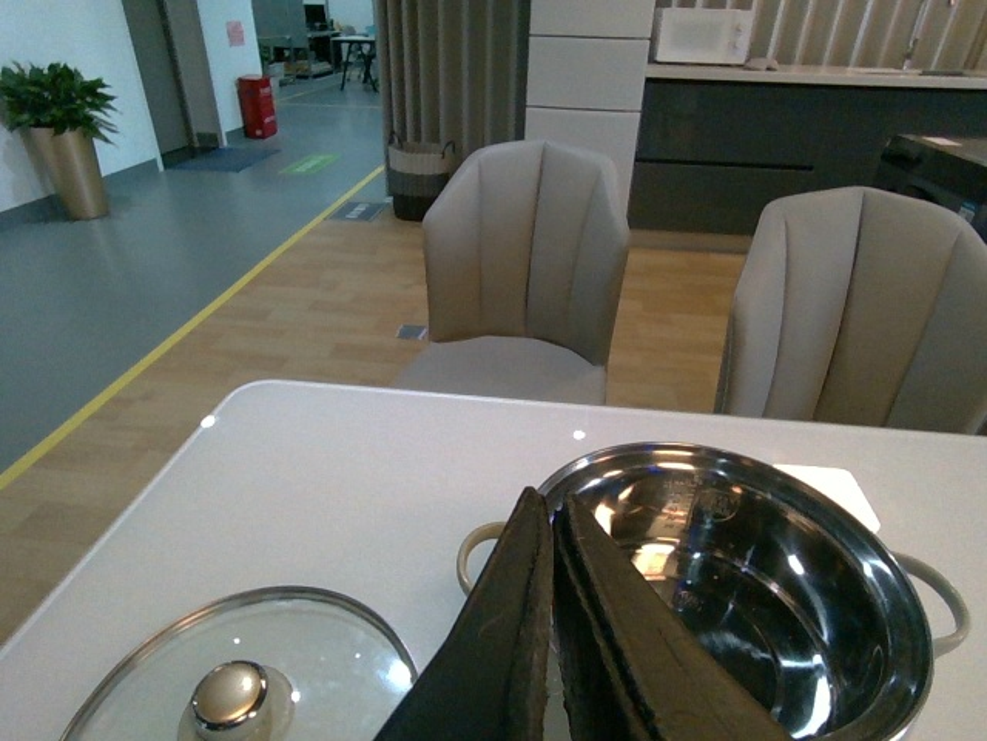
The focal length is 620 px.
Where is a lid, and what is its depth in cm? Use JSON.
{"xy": [213, 680], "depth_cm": 37.6}
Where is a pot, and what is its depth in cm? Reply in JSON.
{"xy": [787, 587], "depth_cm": 42.5}
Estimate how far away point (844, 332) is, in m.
1.034
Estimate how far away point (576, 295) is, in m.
1.397
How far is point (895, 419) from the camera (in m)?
1.076
